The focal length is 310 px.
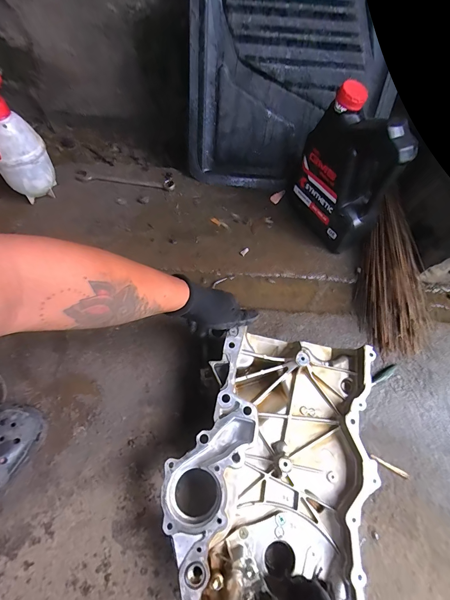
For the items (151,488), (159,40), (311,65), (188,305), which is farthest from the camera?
(159,40)

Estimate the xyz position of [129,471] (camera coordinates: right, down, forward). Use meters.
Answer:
(-0.148, 0.267, 0.479)

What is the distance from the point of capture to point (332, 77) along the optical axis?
70.1 centimetres

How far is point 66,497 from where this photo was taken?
17.96 inches

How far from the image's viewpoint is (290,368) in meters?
0.52

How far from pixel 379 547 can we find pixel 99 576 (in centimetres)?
39.5

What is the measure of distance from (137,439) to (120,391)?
0.09 metres

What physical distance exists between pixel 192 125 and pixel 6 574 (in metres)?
0.91

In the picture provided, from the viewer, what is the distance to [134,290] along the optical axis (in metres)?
0.31

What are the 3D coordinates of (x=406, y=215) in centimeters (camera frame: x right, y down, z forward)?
(44.7, -20.8, 75.7)

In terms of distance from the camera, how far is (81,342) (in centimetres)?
58.0

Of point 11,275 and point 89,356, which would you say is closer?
point 11,275

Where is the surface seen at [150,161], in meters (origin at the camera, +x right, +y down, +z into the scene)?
(-0.228, -0.422, 0.940)

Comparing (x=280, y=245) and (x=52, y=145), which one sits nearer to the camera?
(x=280, y=245)

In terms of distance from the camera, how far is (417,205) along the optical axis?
0.73m

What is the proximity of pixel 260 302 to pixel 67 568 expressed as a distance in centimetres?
51.5

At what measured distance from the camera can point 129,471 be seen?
1.570ft

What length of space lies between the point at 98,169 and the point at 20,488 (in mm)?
739

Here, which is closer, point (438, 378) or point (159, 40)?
point (438, 378)

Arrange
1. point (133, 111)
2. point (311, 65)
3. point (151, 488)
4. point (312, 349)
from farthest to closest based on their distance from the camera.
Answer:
point (133, 111) → point (311, 65) → point (312, 349) → point (151, 488)

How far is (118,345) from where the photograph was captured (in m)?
0.58

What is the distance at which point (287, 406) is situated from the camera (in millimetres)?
499

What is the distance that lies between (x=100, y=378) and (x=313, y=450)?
380 millimetres
